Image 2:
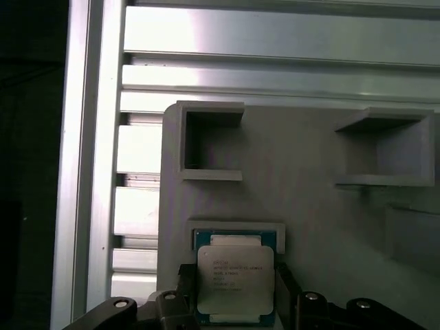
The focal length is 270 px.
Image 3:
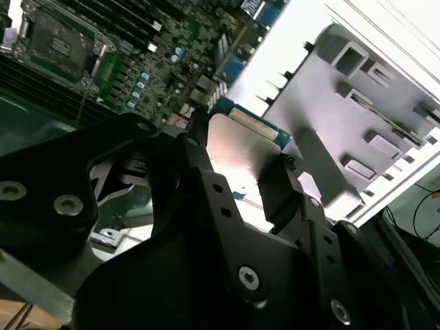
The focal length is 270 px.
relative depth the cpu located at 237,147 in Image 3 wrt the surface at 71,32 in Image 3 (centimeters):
-14
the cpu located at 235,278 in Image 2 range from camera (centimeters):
15
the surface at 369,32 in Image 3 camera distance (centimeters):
32
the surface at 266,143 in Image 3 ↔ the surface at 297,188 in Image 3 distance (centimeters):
3
